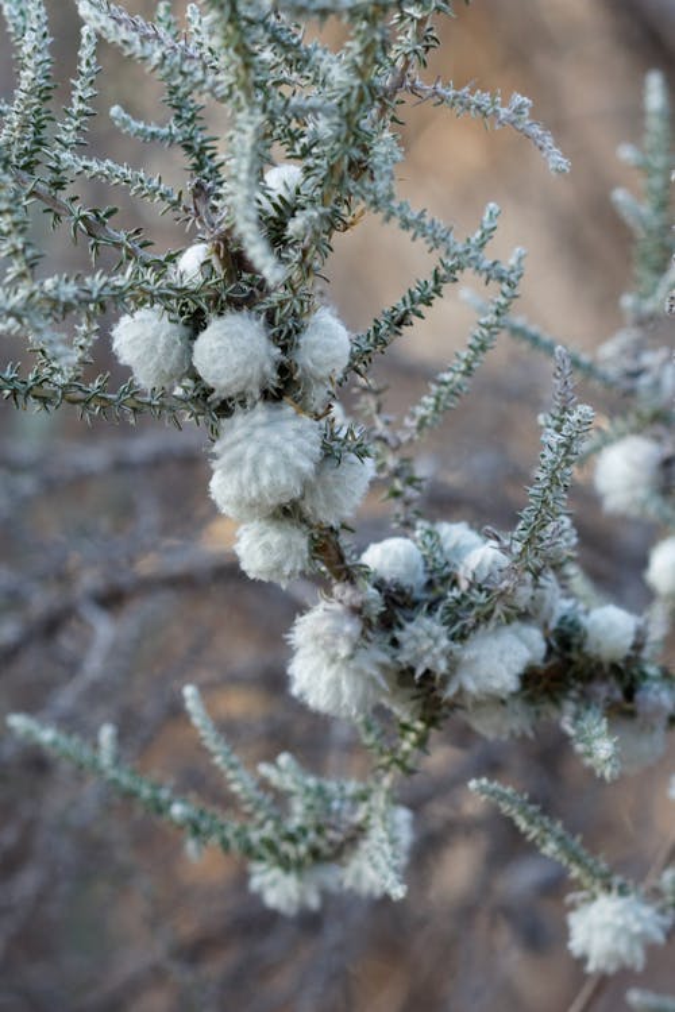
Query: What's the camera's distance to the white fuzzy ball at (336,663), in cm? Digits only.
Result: 21.1
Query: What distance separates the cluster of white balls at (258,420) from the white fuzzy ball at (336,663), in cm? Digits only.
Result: 4.0
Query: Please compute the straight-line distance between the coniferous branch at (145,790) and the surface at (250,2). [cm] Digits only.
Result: 12.0
